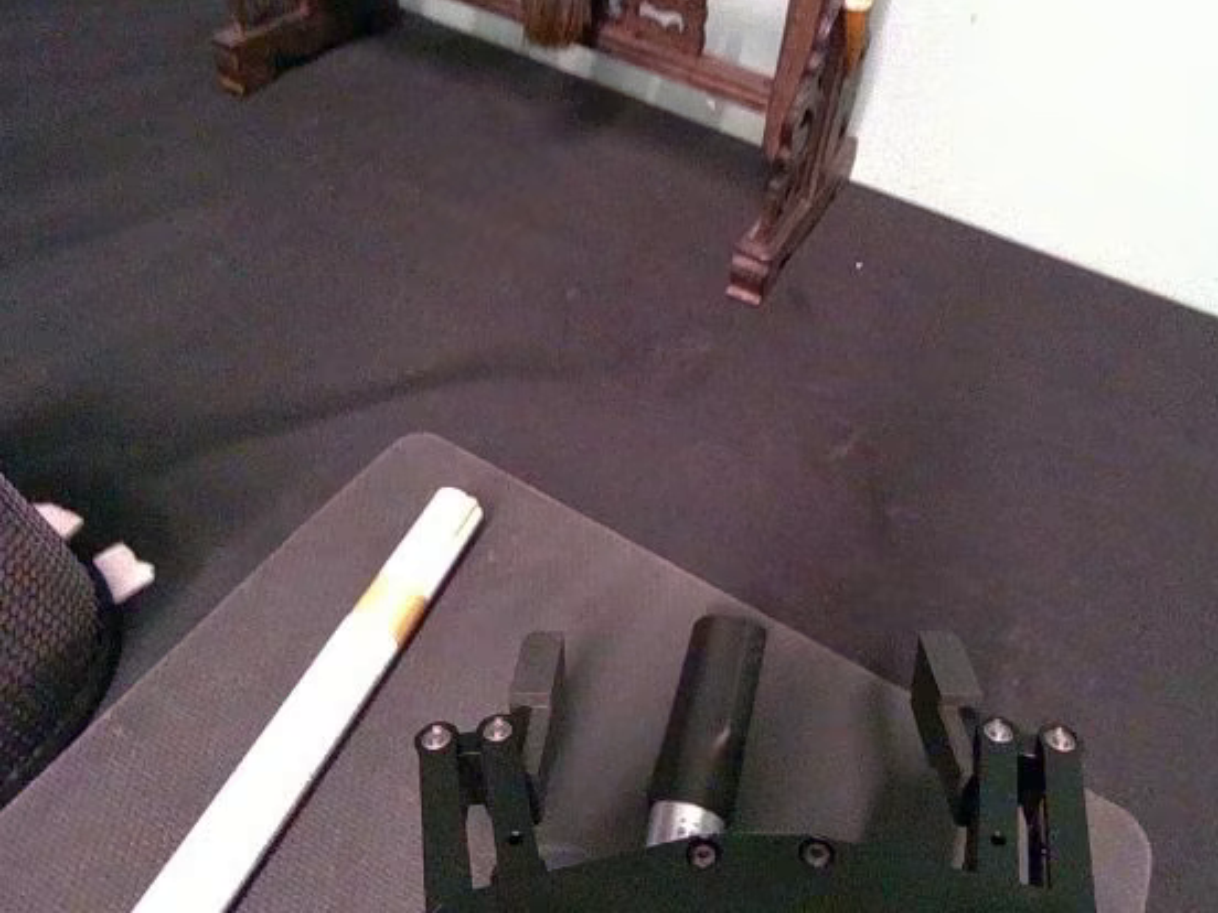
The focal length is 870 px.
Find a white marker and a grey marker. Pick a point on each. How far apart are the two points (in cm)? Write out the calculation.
White marker: pixel (334, 737), depth ≈ 19.7 cm
Grey marker: pixel (704, 737), depth ≈ 19.5 cm
Gap across the image ≈ 8.5 cm
Depth gap = 19.7 - 19.5 = 0.2 cm
Distance = √(gap across the image² + depth gap²) = √(8.5² + 0.2²) = 8.5 cm
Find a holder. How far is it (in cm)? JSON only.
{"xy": [36, 649], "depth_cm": 18.8}
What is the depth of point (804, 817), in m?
0.202
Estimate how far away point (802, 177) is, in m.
0.319
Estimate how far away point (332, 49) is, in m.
0.413
